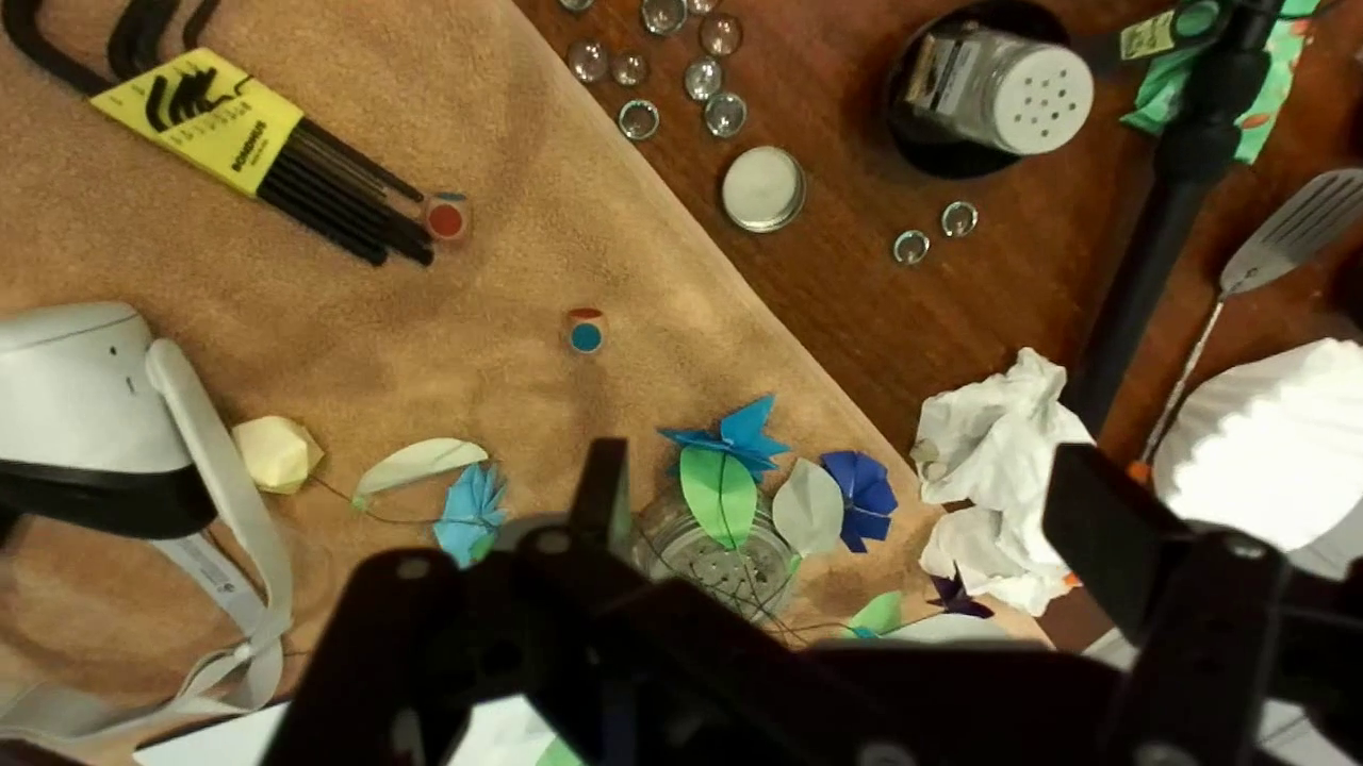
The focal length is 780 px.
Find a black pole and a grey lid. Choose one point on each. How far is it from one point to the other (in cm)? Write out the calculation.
Black pole: pixel (1145, 245), depth ≈ 42.5 cm
Grey lid: pixel (762, 189), depth ≈ 41.2 cm
Offset in the image plane ≈ 21.1 cm
Depth offset = 42.5 − 41.2 = 1.3 cm
Total distance = √(offset in the image plane² + depth offset²) = √(21.1² + 1.3²) = 21.1 cm
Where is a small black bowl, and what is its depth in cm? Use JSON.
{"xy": [924, 148], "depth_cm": 38.3}
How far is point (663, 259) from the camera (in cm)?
42.0
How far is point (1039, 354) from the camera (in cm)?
47.9
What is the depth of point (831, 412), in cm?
47.4
